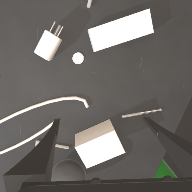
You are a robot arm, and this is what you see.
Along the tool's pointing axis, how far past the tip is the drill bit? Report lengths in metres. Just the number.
0.123
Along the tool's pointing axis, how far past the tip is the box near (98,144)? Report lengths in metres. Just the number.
0.081
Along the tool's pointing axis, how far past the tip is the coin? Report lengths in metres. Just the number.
0.133
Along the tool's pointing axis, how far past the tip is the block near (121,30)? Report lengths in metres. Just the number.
0.117
